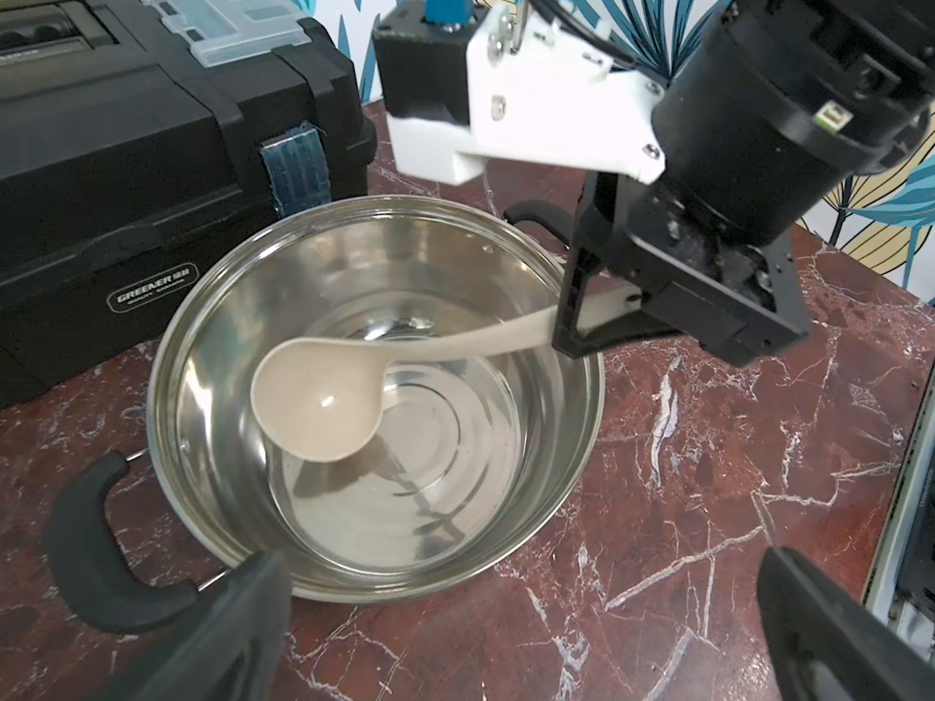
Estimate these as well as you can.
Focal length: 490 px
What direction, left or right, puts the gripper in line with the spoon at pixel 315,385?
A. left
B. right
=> A. left
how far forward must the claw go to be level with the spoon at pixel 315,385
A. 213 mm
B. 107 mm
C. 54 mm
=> A. 213 mm
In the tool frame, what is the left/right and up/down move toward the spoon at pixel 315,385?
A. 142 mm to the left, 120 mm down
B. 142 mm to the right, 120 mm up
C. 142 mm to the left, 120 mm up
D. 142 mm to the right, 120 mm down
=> A. 142 mm to the left, 120 mm down
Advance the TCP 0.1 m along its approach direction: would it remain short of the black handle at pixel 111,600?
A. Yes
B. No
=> B. No
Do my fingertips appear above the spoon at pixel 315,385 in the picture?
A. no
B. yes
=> A. no
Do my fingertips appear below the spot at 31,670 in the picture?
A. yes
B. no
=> B. no
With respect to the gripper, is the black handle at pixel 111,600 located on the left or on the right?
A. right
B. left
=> B. left
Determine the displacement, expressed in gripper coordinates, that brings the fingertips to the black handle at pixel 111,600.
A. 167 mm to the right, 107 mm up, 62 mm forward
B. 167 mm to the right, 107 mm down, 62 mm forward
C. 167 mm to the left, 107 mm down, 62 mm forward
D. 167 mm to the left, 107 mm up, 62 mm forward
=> C. 167 mm to the left, 107 mm down, 62 mm forward
